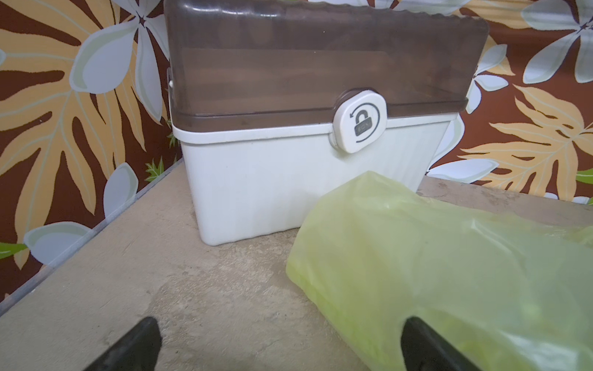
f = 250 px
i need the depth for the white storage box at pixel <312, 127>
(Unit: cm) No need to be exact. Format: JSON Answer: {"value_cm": 23}
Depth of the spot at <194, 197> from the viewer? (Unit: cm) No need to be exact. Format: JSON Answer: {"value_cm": 23}
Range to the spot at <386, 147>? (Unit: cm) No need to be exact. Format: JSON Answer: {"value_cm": 28}
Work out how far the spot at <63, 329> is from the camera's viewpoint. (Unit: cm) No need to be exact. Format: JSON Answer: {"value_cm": 19}
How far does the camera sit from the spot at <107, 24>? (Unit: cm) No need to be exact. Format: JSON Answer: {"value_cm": 30}
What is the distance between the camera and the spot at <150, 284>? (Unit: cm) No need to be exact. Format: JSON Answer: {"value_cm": 23}
